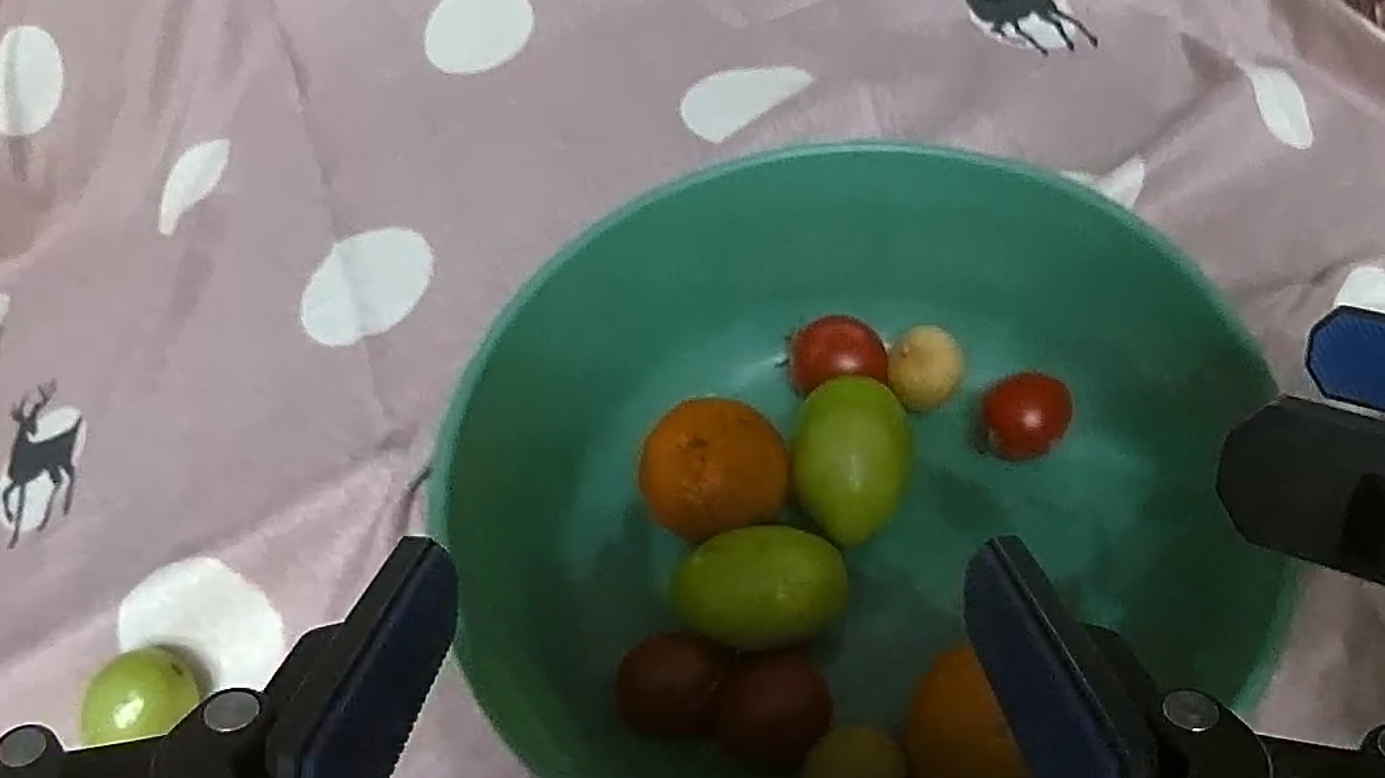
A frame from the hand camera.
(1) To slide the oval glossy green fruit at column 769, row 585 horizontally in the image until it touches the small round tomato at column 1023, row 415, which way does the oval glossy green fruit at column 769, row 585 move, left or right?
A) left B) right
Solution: B
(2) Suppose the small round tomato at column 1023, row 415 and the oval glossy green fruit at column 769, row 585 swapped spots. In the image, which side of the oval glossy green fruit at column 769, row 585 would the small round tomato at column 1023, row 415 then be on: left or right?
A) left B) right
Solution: A
